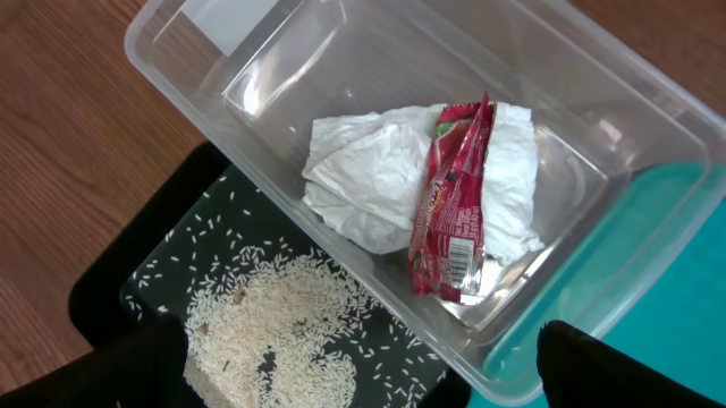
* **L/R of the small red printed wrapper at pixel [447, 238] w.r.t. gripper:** Right
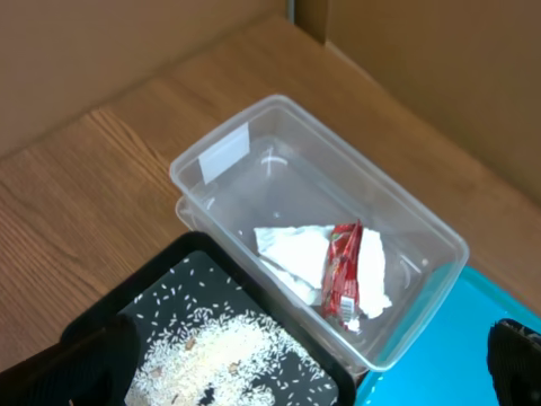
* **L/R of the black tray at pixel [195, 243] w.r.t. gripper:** Left
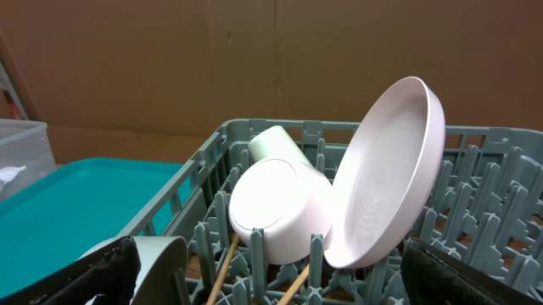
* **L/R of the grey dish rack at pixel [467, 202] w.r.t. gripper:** Right
